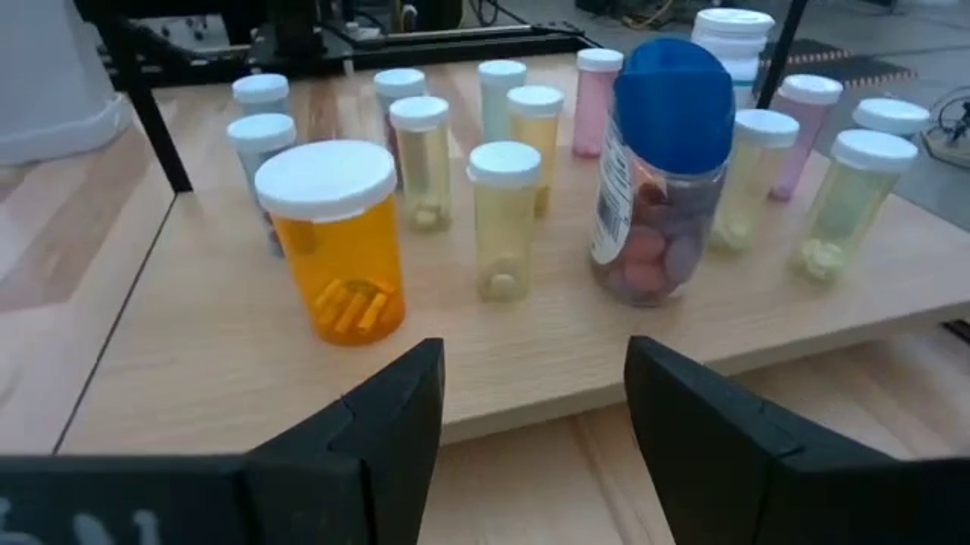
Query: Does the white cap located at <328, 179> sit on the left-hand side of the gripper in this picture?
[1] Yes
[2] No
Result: [1] Yes
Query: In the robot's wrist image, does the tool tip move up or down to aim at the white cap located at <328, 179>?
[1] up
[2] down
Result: [1] up
